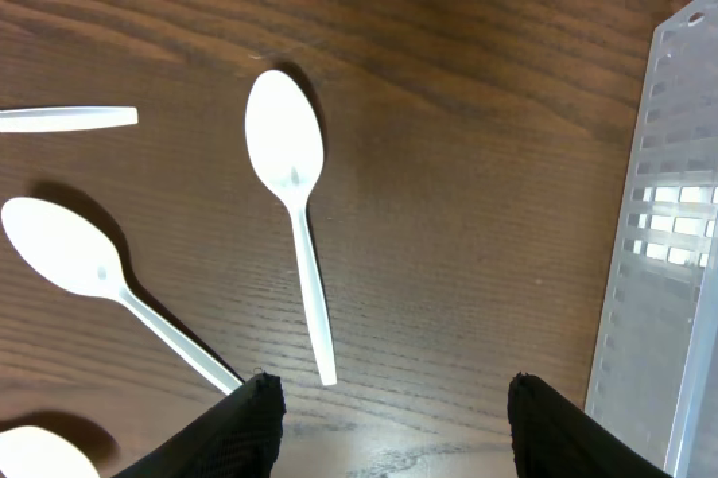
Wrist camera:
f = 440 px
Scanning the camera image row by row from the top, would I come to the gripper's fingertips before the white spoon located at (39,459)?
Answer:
Yes.
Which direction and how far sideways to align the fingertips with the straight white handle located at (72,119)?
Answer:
16.4 cm left.
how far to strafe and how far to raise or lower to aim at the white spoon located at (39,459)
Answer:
19.5 cm left, 14.1 cm down.
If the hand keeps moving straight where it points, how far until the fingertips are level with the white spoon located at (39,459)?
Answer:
9.1 cm.
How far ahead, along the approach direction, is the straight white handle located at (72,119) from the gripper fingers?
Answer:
15.6 cm.
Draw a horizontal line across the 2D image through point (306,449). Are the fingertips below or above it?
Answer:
Above.
